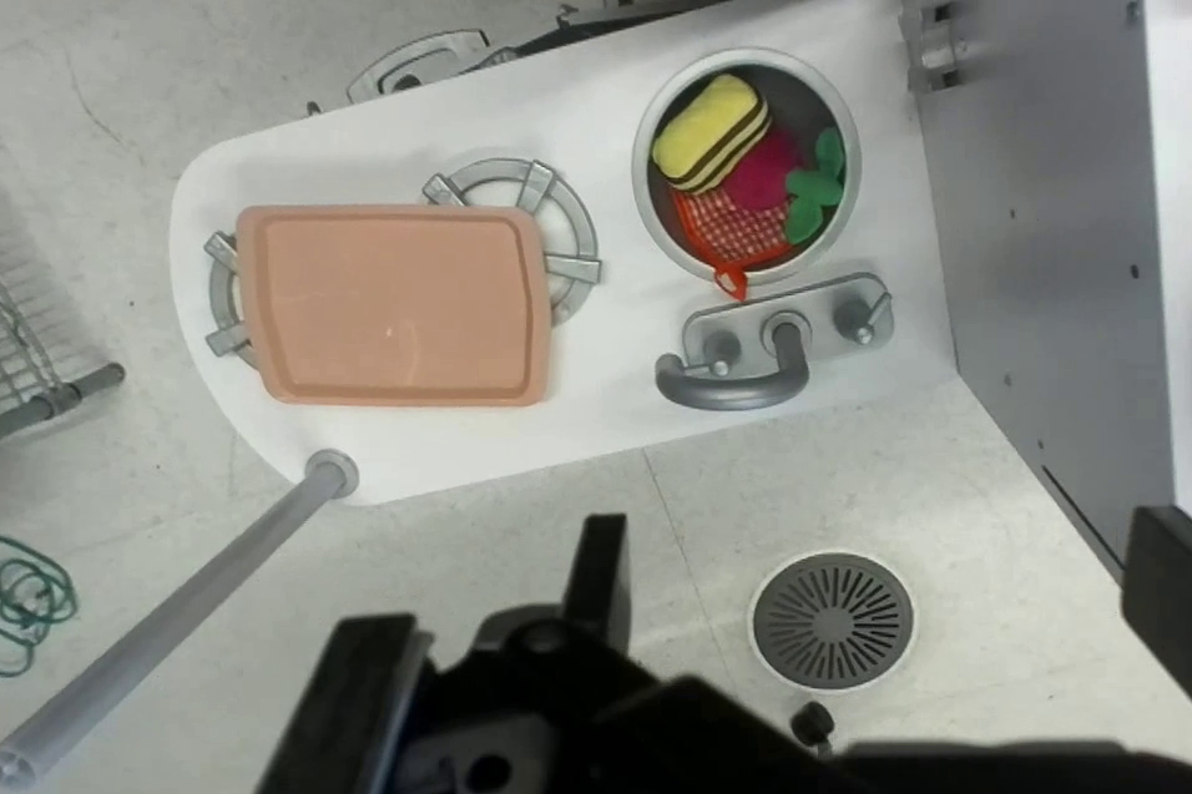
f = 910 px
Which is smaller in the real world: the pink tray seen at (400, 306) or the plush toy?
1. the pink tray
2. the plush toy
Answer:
2. the plush toy
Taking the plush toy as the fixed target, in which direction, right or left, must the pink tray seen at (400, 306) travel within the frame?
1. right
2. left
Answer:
1. right
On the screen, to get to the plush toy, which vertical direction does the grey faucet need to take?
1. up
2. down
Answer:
1. up
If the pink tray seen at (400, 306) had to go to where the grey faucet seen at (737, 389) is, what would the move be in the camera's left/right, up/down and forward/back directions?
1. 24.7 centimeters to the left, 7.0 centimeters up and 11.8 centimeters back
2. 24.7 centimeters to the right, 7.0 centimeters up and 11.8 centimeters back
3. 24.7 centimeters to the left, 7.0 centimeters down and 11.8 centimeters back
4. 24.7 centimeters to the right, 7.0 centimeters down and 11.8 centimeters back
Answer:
4. 24.7 centimeters to the right, 7.0 centimeters down and 11.8 centimeters back
